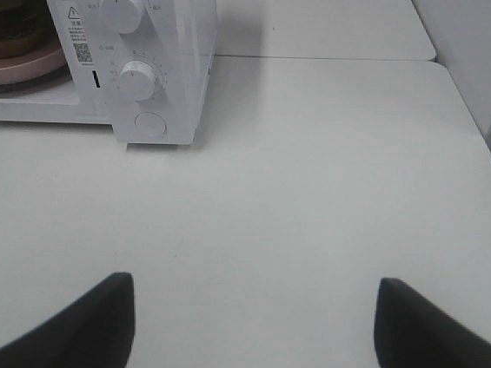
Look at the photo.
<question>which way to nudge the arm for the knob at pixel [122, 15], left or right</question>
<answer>Left.</answer>
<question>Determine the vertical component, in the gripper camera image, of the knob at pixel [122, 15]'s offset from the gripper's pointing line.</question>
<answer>Looks like 3.2 inches up.</answer>
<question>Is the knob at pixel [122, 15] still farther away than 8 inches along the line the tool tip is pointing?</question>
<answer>yes</answer>
